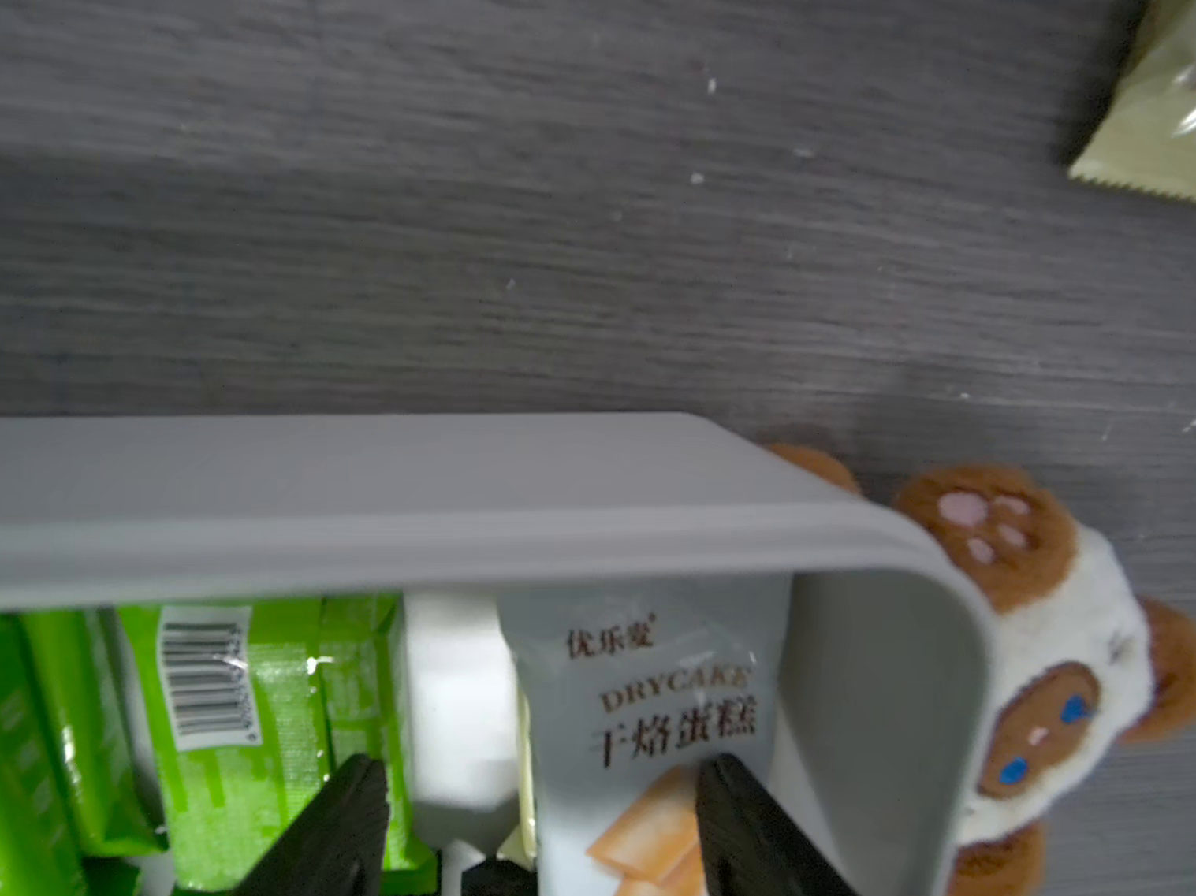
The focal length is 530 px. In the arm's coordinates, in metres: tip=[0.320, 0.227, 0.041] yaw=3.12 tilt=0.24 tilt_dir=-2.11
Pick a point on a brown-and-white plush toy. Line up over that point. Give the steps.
Brown-and-white plush toy: pixel (1052, 653)
Where the gripper would land: (562, 778)
Gap right in the picture ≈ 0.090 m
Gap up in the picture ≈ 0.020 m
Picture right, in the arm's axes = (cos(yaw), sin(yaw)) = (cos(3.12), sin(3.12)) = (-1.000, 0.022)
Picture up, in the arm's axes = (-sin(yaw), cos(yaw)) = (-0.022, -1.000)
Move = gap right * picture right + gap up * picture up = 0.090 * (-1.000, 0.022) + 0.020 * (-0.022, -1.000) = (-0.090, -0.018) m
Target = tip + move = (0.320, 0.227) + (-0.090, -0.018) = (0.230, 0.209) m
Distance to move = sqrt((-0.090)^2 + (-0.018)^2) = 0.092 m
Lined up to begin with (within 0.02 m)? 0.092 >= 0.02, so no
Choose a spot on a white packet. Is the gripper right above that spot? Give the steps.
White packet: pixel (650, 722)
Where the gripper would land: (562, 778)
Gap right in the picture ≈ 0.014 m
Gap up in the picture ≈ 0.014 m
Picture right, in the arm's axes = (cos(yaw), sin(yaw)) = (cos(3.12), sin(3.12)) = (-1.000, 0.022)
Picture up, in the arm's axes = (-sin(yaw), cos(yaw)) = (-0.022, -1.000)
Move = gap right * picture right + gap up * picture up = 0.014 * (-1.000, 0.022) + 0.014 * (-0.022, -1.000) = (-0.014, -0.014) m
Target = tip + move = (0.320, 0.227) + (-0.014, -0.014) = (0.306, 0.213) m
Distance to move = sqrt((-0.014)^2 + (-0.014)^2) = 0.01980 m
Lined up (within 0.02 m)? 0.01980 < 0.02, so yes
